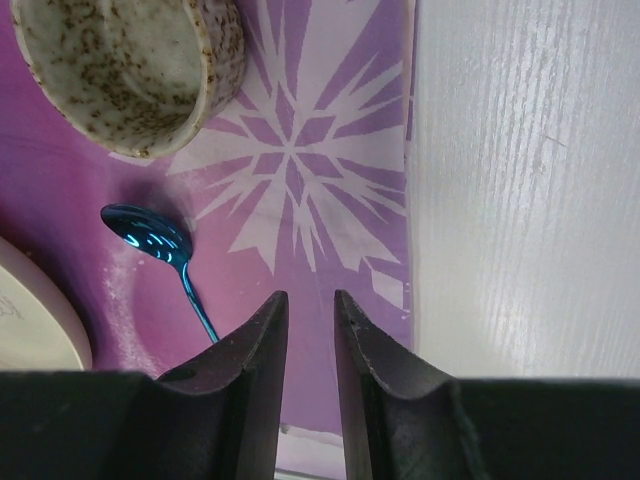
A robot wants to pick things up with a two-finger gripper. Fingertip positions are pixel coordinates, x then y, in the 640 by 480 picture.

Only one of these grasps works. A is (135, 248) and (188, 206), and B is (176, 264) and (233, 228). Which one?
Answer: A

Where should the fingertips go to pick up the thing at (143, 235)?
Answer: [[130, 263], [205, 196]]

